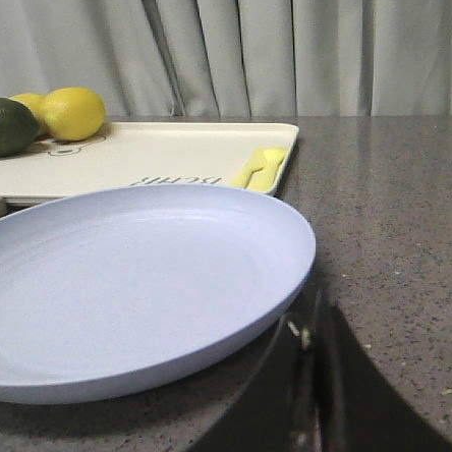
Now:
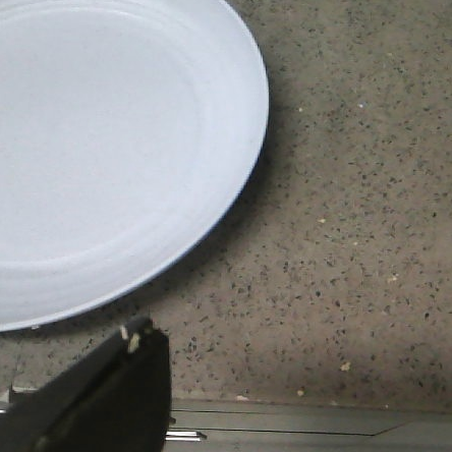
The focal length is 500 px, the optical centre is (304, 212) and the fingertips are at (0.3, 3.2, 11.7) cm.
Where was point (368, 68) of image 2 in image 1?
[400, 252]
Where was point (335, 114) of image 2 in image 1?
[374, 278]
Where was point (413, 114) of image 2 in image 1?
[446, 277]
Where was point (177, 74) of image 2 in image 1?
[240, 256]
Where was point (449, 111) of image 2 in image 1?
out of view
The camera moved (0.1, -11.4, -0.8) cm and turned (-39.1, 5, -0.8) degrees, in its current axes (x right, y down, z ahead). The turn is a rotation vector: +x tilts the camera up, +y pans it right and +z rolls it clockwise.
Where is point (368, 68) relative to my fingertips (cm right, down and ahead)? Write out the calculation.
In image 1: (400, 252)
Lens distortion: small
Without the rotation = (400, 252) rotated by (39.1, -5, 0.8) degrees = (371, -128)
Disparity in y = -128 - 68 = -196 px
Pixels from centre = -128 - 212 = -340 px
Depth = (focal length * move down - pixels from centre * move ahead) / disparity = (500 * (-11.4) - (-340) * (-0.8)) / (-196) = (-5700 - 272) / (-196) = -5972 / (-196) = 30.5 cm
Right of the camera = (x - centre x) * depth / focal length = (368 - 304) * 30.5 / 500 = 3.9 cm
Down from the camera = (y - centre y) * depth / focal length = (68 - 212) * 30.5 / 500 = -8.8 cm
Offset = (right, down, depth) - fingertips = (3.9, -8.8, 30.5) - (0.3, 3.2, 11.7) = (3.6, -12.0, 18.8) cm
Between the fingers? no
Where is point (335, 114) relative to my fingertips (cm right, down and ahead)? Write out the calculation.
In image 1: (374, 278)
Lens distortion: small
Without the rotation = (374, 278) rotated by (39.1, -5, 0.8) degrees = (337, -94)
Disparity in y = -94 - 114 = -208 px
Pixels from centre = -94 - 212 = -306 px
Depth = (focal length * move down - pixels from centre * move ahead) / disparity = (500 * (-11.4) - (-306) * (-0.8)) / (-208) = (-5700 - 244.8) / (-208) = -5944.8 / (-208) = 28.6 cm
Right of the camera = (x - centre x) * depth / focal length = (335 - 304) * 28.6 / 500 = 1.8 cm
Down from the camera = (y - centre y) * depth / focal length = (114 - 212) * 28.6 / 500 = -5.6 cm
Offset = (right, down, depth) - fingertips = (1.8, -5.6, 28.6) - (0.3, 3.2, 11.7) = (1.5, -8.8, 16.9) cm
Between the fingers? no
